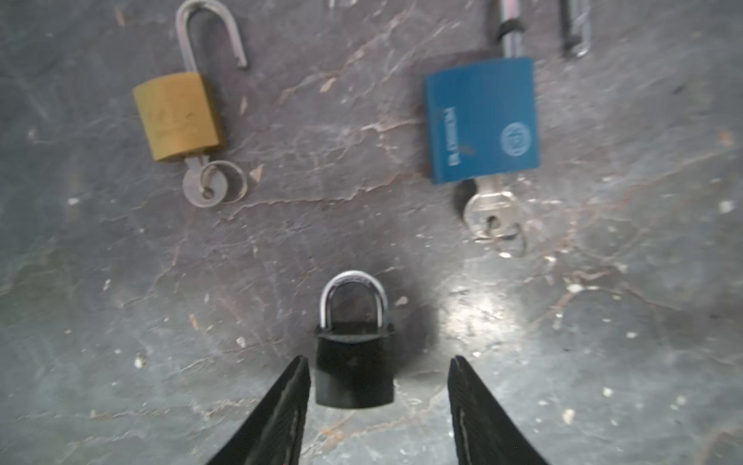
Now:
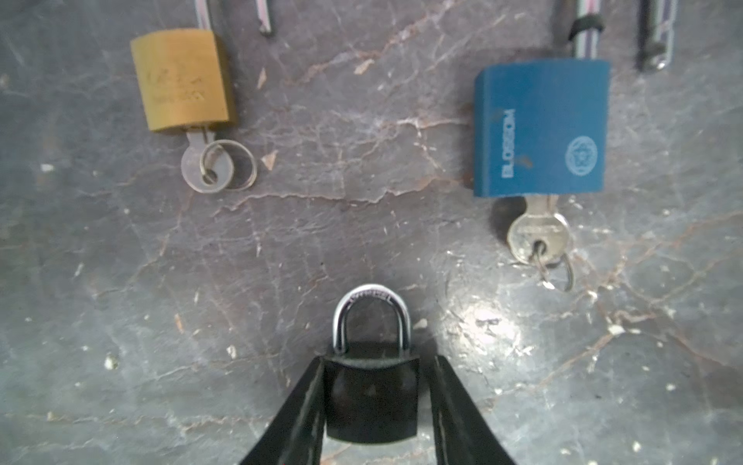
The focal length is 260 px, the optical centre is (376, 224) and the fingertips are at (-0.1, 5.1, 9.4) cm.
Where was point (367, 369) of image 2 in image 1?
[349, 342]
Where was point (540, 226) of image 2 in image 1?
[491, 203]
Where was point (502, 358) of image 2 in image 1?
[476, 324]
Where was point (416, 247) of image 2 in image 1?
[390, 233]
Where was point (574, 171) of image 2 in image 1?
[510, 153]
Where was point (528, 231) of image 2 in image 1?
[481, 209]
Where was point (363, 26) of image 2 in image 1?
[324, 51]
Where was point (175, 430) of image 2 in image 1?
[199, 415]
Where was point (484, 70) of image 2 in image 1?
[426, 77]
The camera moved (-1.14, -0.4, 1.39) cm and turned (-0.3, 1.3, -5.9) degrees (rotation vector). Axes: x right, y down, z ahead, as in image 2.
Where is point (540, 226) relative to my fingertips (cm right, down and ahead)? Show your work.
In image 1: (491, 203)
Lens distortion: small
With the camera's turn undone = (491, 203) rotated by (0.3, -1.3, 5.9) degrees = (486, 213)
Shift in x = 486 - 540 = -54 px
Pixels from centre = 486 - 376 = 110 px
Depth = (focal length * move right - pixels from centre * move ahead) / shift = (260 * (-1.14) - 110 * 1.39) / (-54) = (-296.4 - 152.9) / (-54) = -449.3 / (-54) = 8.3 cm
Right of the camera = (x - centre x) * depth / focal length = (540 - 376) * 8.3 / 260 = 5.2 cm
Down from the camera = (y - centre y) * depth / focal length = (226 - 224) * 8.3 / 260 = 0.1 cm
From the fingertips = (right, down, depth) - fingertips = (5.2, 0.1, 8.3) - (-0.1, 5.1, 9.4) = (5.3, -5.0, -1.1) cm
Between the fingers? no
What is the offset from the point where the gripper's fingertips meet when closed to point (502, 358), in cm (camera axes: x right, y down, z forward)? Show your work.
In image 1: (476, 324)
Lens distortion: small
With the camera's turn undone = (476, 324) rotated by (0.3, -1.3, 5.9) degrees = (459, 331)
Shift in x = 459 - 502 = -43 px
Pixels from centre = 459 - 376 = 83 px
Depth = (focal length * move right - pixels from centre * move ahead) / shift = (260 * (-1.14) - 83 * 1.39) / (-43) = (-296.4 - 115.37) / (-43) = -411.77 / (-43) = 9.6 cm
Right of the camera: about 4.7 cm
Down from the camera: about 4.6 cm
From the fingertips = (right, down, depth) - fingertips = (4.7, 4.6, 9.6) - (-0.1, 5.1, 9.4) = (4.8, -0.5, 0.2) cm
Between the fingers? maybe
